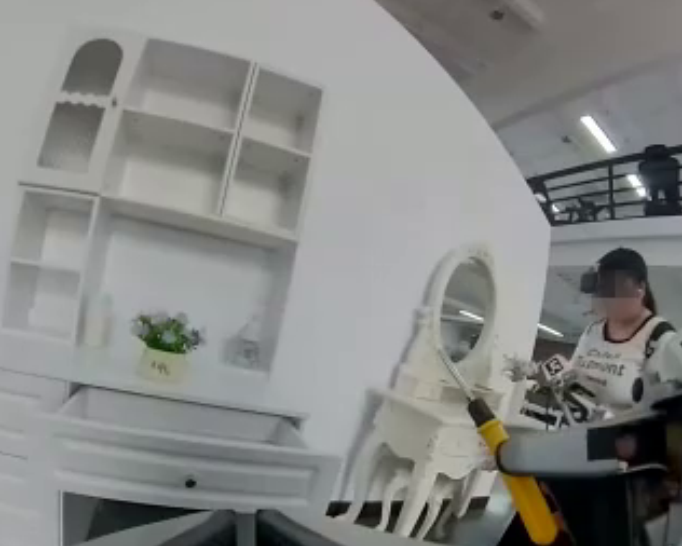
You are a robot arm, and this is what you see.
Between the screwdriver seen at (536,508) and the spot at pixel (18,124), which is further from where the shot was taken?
the spot at pixel (18,124)
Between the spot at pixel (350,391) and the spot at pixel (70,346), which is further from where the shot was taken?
the spot at pixel (350,391)
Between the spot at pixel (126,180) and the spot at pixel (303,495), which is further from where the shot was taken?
the spot at pixel (126,180)
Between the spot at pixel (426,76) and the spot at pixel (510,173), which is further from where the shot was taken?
the spot at pixel (510,173)
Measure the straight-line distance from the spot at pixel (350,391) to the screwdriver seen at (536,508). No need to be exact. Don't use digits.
one hundred forty-one centimetres
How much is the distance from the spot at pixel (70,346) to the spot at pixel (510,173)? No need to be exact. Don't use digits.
two hundred fifty-eight centimetres
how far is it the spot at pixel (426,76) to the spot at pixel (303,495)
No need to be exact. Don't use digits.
two hundred fourteen centimetres
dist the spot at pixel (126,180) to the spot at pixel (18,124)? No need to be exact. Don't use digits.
fifty-five centimetres
